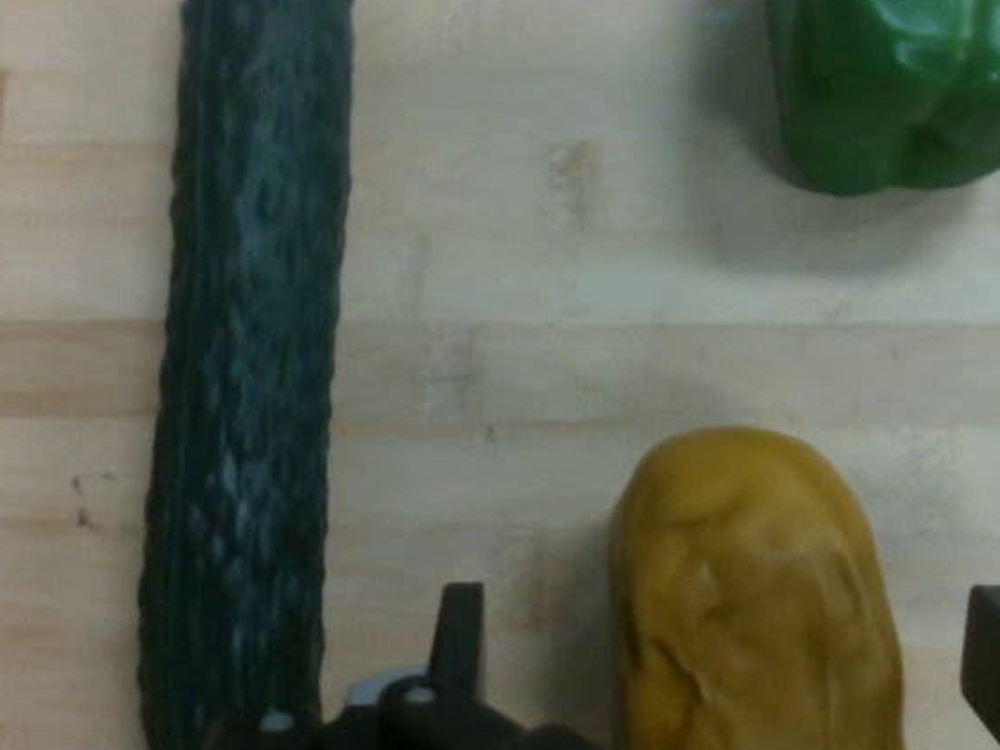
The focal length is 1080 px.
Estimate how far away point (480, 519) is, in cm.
24.1
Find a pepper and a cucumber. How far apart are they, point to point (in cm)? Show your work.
Pepper: pixel (911, 86), depth ≈ 20.4 cm
Cucumber: pixel (231, 636), depth ≈ 20.2 cm
Gap in the image plane ≈ 16.3 cm
Depth gap = 20.4 − 20.2 = 0.2 cm
Straight-line distance = √(gap in the image plane² + depth gap²) = √(16.3² + 0.2²) = 16.3 cm
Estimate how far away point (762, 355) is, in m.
0.246
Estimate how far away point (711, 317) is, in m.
0.248
